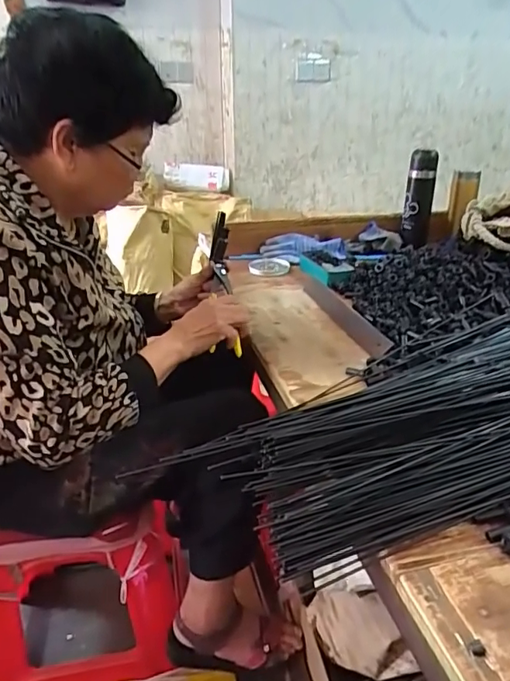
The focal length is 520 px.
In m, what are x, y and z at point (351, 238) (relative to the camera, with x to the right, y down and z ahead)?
(0.232, -0.245, 1.248)

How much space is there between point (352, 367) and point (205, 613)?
19.73 inches

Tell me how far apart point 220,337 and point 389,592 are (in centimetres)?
43.2

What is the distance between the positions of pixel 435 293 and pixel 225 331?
0.388 m

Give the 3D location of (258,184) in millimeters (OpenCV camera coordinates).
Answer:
(18, -797, 2664)

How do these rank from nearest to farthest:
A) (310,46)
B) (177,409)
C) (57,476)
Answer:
(57,476) < (177,409) < (310,46)

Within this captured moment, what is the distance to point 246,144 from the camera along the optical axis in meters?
2.522

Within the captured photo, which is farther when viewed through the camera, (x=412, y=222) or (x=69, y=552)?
(x=412, y=222)

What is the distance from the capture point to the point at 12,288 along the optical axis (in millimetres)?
610

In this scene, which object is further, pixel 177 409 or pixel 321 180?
pixel 321 180

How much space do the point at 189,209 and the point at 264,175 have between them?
56.1 centimetres

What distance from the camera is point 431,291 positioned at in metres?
0.920

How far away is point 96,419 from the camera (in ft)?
2.167

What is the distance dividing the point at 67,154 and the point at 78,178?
0.146 feet

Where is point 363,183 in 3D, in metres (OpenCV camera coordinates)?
(0.581, -0.837, 2.768)

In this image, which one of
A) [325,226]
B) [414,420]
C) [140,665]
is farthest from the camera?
[325,226]

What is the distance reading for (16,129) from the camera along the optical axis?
2.195 ft

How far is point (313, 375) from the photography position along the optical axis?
74.0cm

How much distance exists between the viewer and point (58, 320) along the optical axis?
26.29 inches

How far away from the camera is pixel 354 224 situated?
1.266m

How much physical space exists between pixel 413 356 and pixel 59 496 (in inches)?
21.36

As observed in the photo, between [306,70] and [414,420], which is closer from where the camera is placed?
[414,420]

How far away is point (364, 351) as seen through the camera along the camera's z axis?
779 millimetres
